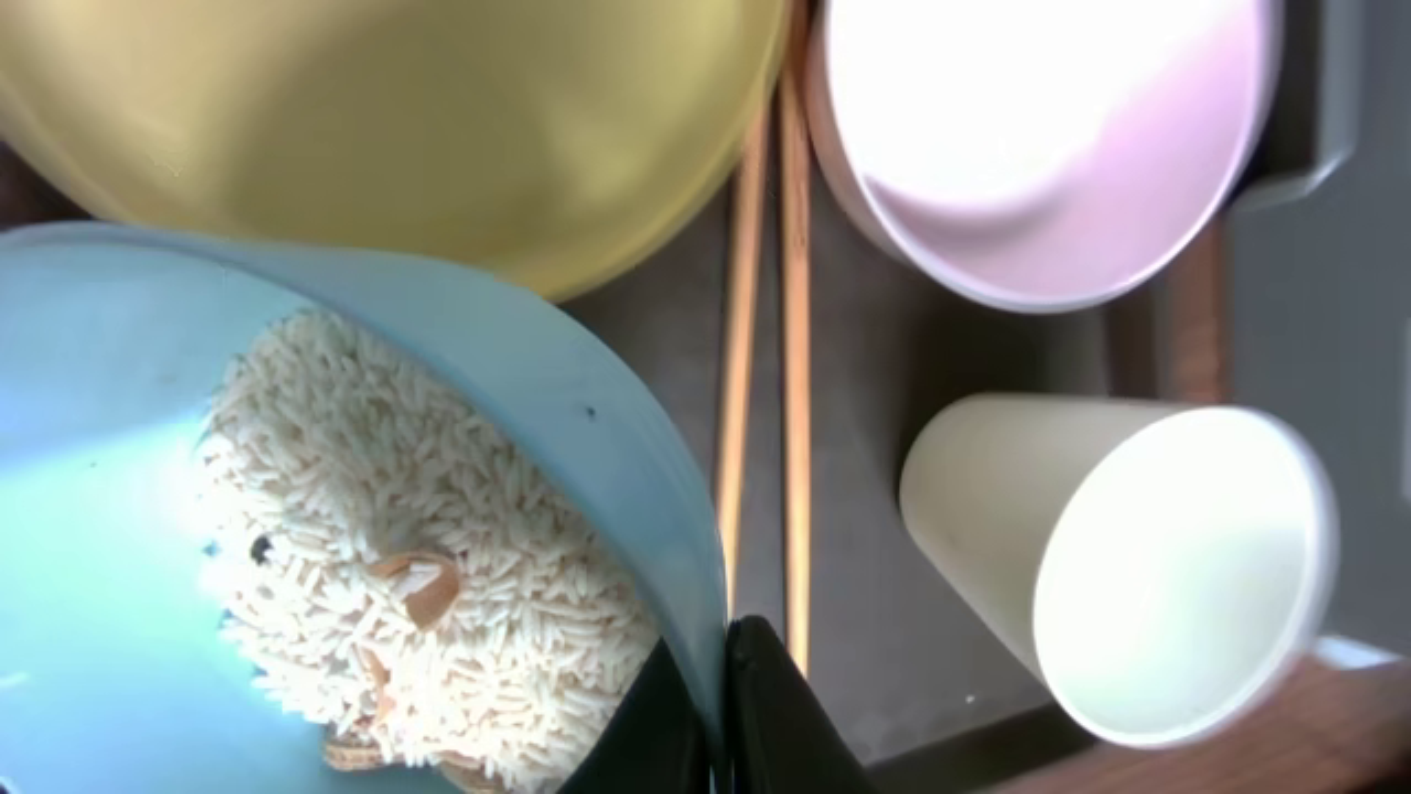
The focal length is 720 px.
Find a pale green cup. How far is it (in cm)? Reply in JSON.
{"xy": [1125, 561], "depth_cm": 16.9}
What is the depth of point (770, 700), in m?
0.069
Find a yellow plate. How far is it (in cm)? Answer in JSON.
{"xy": [397, 111], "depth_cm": 18.3}
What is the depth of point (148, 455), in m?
0.120
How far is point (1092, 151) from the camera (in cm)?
21.3
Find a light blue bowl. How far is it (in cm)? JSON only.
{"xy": [100, 420], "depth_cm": 11.2}
